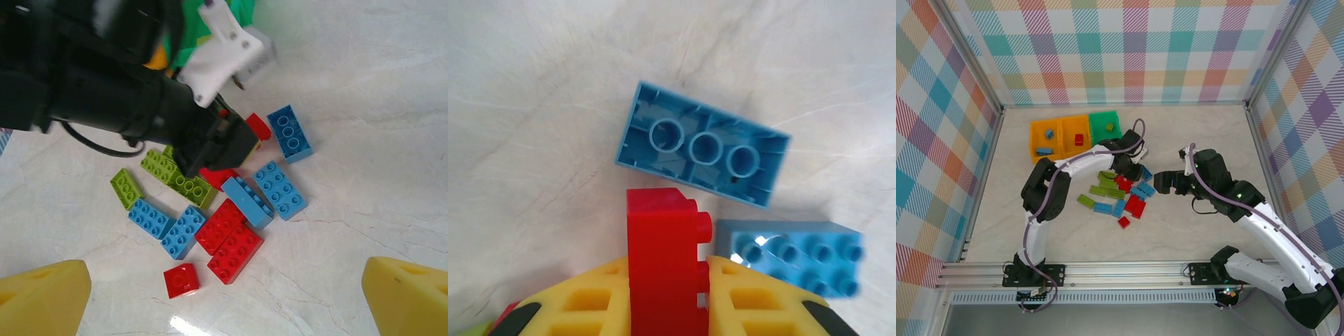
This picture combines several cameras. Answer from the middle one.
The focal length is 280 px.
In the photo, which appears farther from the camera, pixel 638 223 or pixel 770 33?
pixel 770 33

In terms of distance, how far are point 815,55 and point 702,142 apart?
7.6cm

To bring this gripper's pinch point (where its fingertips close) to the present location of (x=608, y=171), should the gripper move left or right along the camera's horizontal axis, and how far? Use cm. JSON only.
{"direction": "left", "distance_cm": 2.7}

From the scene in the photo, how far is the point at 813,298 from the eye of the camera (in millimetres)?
63

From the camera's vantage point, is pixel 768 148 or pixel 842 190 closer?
pixel 768 148

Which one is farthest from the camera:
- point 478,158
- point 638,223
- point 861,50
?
point 861,50

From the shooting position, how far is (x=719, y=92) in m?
0.127

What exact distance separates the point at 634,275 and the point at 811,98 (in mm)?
119

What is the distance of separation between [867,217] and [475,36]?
0.204 m

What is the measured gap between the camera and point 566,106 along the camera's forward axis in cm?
11.7

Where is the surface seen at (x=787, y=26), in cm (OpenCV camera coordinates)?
(5.7, -6.8, 12.9)

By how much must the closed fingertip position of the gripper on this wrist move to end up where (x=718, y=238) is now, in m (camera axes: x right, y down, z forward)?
(0.023, -0.002, 0.037)

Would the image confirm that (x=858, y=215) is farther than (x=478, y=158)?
Yes

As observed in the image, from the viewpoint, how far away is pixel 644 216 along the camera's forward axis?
73 mm

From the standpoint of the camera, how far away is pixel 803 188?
0.138 m

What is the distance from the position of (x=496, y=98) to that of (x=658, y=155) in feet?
0.232

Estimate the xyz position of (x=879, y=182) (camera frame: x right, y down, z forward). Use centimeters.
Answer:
(11.3, 0.7, 14.5)

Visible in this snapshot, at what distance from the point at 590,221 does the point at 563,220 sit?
1.1 cm

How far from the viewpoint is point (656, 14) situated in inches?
4.70

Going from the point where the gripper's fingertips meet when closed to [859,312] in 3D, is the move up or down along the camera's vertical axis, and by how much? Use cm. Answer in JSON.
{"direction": "down", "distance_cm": 4.4}

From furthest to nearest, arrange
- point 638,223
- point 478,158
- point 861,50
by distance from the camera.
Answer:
point 861,50
point 478,158
point 638,223

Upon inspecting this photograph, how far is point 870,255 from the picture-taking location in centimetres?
14.8

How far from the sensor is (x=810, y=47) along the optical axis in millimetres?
132

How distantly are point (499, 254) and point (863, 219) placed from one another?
18.0cm

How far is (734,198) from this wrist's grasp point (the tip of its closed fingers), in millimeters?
38

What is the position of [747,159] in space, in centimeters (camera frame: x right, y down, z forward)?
(3.2, -0.4, 11.1)

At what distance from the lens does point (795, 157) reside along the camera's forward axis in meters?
0.136
